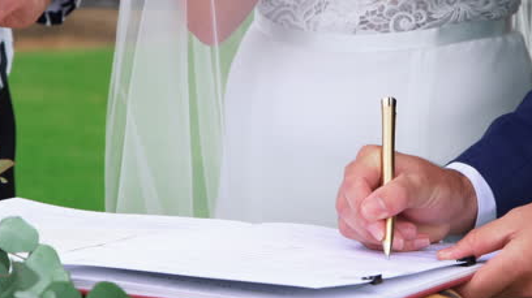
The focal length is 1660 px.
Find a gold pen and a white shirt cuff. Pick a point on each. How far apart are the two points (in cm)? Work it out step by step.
Gold pen: pixel (387, 160), depth ≈ 133.9 cm
White shirt cuff: pixel (480, 193), depth ≈ 146.9 cm
Gap in the image plane ≈ 9.4 cm
Depth gap = 146.9 - 133.9 = 13.0 cm
Total distance = √(gap in the image plane² + depth gap²) = √(9.4² + 13.0²) = 16.0 cm
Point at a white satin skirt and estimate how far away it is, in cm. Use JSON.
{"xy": [342, 108], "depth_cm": 172.4}
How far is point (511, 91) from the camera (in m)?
1.73
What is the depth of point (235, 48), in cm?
186.0
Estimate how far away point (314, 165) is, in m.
1.74
